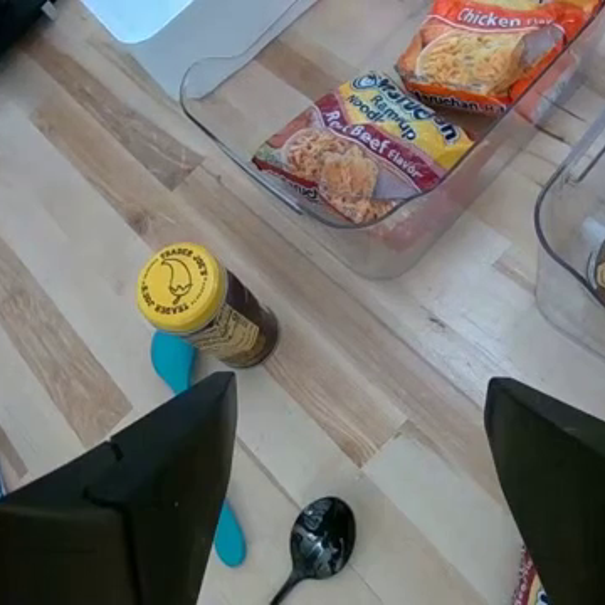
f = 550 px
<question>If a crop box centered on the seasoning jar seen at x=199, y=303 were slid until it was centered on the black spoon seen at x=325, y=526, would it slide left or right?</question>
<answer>right</answer>
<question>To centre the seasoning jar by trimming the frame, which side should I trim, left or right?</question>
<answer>right</answer>
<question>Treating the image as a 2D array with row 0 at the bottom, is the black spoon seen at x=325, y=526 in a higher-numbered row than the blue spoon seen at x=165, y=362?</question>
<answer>no</answer>
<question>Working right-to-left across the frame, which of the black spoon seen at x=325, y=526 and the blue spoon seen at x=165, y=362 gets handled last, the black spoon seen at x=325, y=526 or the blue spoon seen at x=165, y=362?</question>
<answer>the blue spoon</answer>
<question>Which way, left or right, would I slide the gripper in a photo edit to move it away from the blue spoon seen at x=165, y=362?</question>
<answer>right</answer>
